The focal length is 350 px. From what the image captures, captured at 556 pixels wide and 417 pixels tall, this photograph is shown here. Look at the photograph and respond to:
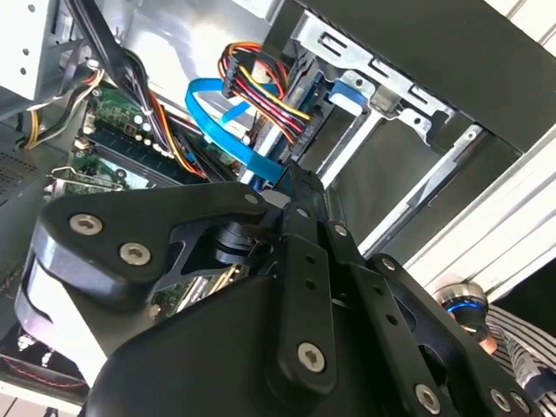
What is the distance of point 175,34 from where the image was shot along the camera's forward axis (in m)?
0.302

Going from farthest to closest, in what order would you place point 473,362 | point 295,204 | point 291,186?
point 291,186 → point 295,204 → point 473,362

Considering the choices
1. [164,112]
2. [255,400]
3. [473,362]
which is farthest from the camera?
[164,112]

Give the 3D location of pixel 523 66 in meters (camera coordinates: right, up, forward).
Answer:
(0.102, 0.058, 0.140)

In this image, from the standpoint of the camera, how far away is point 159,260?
0.249 ft

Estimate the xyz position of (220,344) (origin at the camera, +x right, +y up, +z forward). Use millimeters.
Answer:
(-11, -27, 67)

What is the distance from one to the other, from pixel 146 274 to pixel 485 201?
0.398 m

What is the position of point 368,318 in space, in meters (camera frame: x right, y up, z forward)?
(0.023, -0.028, 0.086)

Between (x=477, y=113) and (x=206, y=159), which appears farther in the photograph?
(x=206, y=159)

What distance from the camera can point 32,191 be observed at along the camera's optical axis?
319 mm

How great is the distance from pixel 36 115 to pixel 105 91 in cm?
6.2

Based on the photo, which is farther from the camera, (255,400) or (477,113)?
(477,113)

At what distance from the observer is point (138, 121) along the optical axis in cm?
32.2

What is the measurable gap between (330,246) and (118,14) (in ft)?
0.763

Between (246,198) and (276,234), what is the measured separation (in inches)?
0.63

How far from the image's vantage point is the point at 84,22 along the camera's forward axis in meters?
0.185

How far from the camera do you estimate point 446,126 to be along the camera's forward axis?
0.533ft

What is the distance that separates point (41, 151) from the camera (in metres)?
0.346

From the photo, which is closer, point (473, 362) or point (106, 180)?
point (473, 362)

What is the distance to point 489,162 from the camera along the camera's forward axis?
0.164 metres

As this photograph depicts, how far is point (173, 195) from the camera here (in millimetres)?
98

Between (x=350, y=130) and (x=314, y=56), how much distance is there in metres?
0.044

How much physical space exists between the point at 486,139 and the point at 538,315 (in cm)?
70.0
